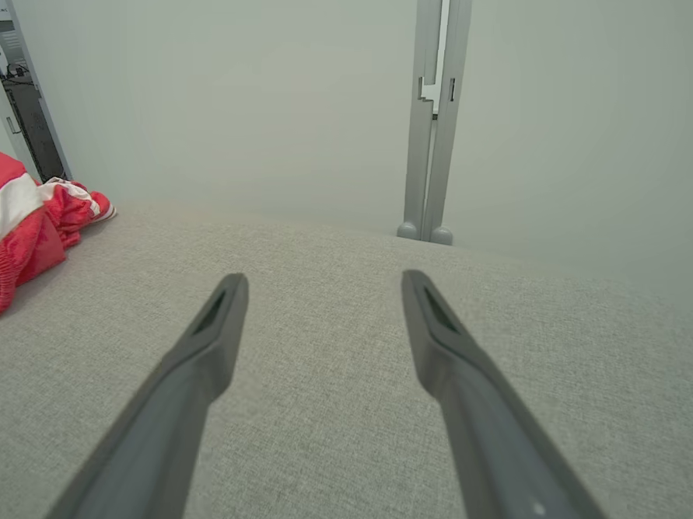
Q1. Looking at this photo, is pixel (101,244) farther from the camera than pixel (34,317)? Return a boolean.
A1. True

Q2. Work out whether pixel (421,102) or pixel (22,476) is the more distant one.
A2. Pixel (421,102).

Q3. pixel (99,236) further than 0.2 m from cam
Return a boolean.
A3. True

Q4. How much extra distance from the camera does pixel (267,102) have compared with pixel (473,278), in m? No need to be exact.
A4. About 0.38 m.

